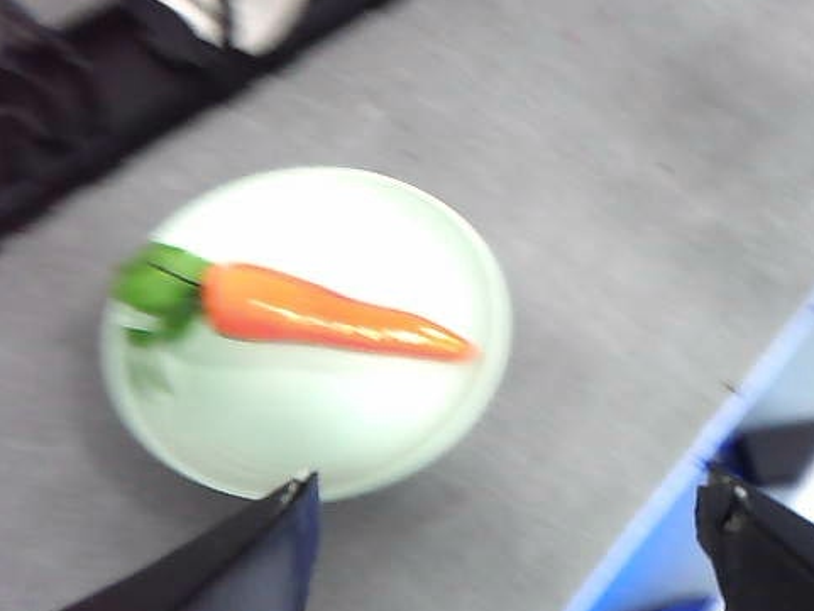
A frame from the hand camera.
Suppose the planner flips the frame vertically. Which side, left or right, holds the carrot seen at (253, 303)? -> Left
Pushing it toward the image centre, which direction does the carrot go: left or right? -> Right
